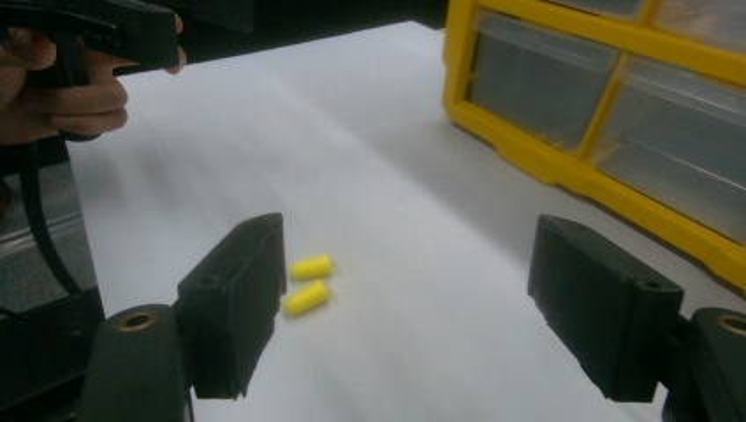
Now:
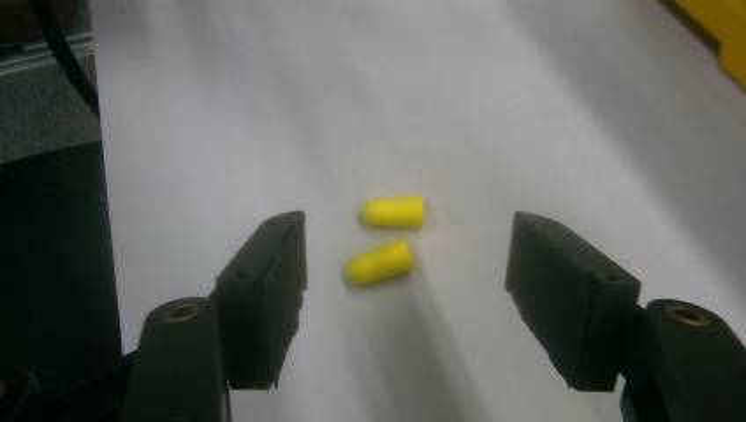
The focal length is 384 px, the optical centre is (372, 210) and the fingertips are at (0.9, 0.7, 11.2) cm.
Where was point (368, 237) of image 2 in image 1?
[296, 288]
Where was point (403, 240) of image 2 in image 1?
[320, 281]
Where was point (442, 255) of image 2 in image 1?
[350, 291]
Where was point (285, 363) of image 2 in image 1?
[255, 371]
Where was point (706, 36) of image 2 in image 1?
[484, 141]
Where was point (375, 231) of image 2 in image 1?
[298, 282]
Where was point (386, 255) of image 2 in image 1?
[309, 292]
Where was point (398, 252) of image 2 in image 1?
[318, 289]
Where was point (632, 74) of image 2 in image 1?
[451, 169]
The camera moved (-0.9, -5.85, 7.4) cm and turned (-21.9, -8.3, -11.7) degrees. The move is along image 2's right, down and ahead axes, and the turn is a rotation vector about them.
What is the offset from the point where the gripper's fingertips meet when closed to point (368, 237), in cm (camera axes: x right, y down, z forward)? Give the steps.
Match in image 1: (296, 288)
Lens distortion: small
With the camera's turn undone = (296, 288) rotated by (21.9, 8.3, 11.7) degrees = (354, 129)
Parallax in y = 129 - 237 = -108 px
Pixels from centre = 129 - 210 = -81 px
Depth = (focal length · move down - pixels from centre · move ahead) / parallax = (384 · (-5.85) - (-81) · 7.4) / (-108) = (-2246.4 - (-599.4)) / (-108) = -1647 / (-108) = 15.2 cm
Right of the camera = (x - centre x) · depth / focal length = (368 - 372) · 15.2 / 384 = -0.2 cm
Down from the camera = (y - centre y) · depth / focal length = (237 - 210) · 15.2 / 384 = 1.1 cm
Offset = (right, down, depth) - fingertips = (-0.2, 1.1, 15.2) - (0.9, 0.7, 11.2) = (-1.1, 0.4, 4.0) cm
Would closing now pinch that exact spot? no
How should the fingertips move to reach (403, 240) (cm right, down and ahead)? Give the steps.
Match in image 1: (320, 281)
Lens distortion: small
With the camera's turn undone = (320, 281) rotated by (21.9, 8.3, 11.7) degrees = (378, 127)
Parallax in y = 127 - 240 = -113 px
Pixels from centre = 127 - 210 = -83 px
Depth = (focal length · move down - pixels from centre · move ahead) / parallax = (384 · (-5.85) - (-83) · 7.4) / (-113) = (-2246.4 - (-614.2)) / (-113) = -1632.2 / (-113) = 14.4 cm
Right of the camera = (x - centre x) · depth / focal length = (403 - 372) · 14.4 / 384 = 1.2 cm
Down from the camera = (y - centre y) · depth / focal length = (240 - 210) · 14.4 / 384 = 1.1 cm
Offset = (right, down, depth) - fingertips = (1.2, 1.1, 14.4) - (0.9, 0.7, 11.2) = (0.3, 0.4, 3.2) cm
Would closing now pinch that exact spot? no
